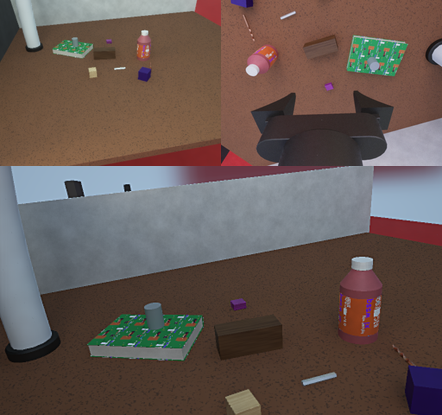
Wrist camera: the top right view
Going 10 cm along the direction the fingers point: short of the drill bit at (248, 26) still?
Yes
How far ahead of the fingertips is the cylinder, measured along the gripper's pointing direction? Use cm.
26.2
Based on this wrist cam shot, is the block at (321, 47) left of where the TCP is now?
Yes
How far is the fingertip position from the driver bit at (288, 15)? Use cm.
34.8
How far forward is the block at (321, 47), measured from the fingertips along where the gripper points? Use cm.
28.6
Distance-wise, which is closer to the fingertips: the book or the bottle?
bottle
